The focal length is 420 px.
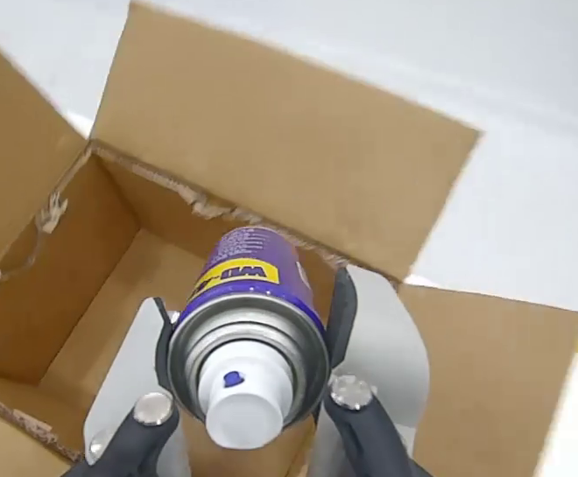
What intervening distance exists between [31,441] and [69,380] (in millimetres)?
176

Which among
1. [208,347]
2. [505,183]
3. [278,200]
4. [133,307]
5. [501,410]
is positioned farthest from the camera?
[505,183]

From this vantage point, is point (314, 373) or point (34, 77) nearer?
point (314, 373)

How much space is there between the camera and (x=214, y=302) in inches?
4.15

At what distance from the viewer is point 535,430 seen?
22.3 cm

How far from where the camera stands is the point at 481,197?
4.101ft

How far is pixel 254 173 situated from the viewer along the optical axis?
0.348 m

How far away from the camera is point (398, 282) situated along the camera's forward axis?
0.329 m

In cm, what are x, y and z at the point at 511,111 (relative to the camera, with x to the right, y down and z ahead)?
(70.7, -39.2, 140.0)

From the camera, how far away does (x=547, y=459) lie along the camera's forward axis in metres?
0.412

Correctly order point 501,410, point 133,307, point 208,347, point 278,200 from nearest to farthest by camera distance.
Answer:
point 208,347 → point 501,410 → point 278,200 → point 133,307

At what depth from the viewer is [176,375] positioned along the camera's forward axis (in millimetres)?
104

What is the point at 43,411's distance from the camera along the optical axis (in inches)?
13.69

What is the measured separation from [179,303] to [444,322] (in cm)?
29.2

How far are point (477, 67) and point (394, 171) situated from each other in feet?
4.513

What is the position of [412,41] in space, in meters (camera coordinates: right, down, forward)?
(0.424, -0.665, 1.527)

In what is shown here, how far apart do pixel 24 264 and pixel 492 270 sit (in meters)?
1.108

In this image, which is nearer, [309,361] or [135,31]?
[309,361]

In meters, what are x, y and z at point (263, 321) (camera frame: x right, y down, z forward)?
(-0.007, 0.022, 0.105)

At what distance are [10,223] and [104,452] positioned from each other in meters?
0.332

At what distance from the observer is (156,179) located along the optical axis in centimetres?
37.5

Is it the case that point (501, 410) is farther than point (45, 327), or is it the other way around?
point (45, 327)

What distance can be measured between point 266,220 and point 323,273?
0.068 metres
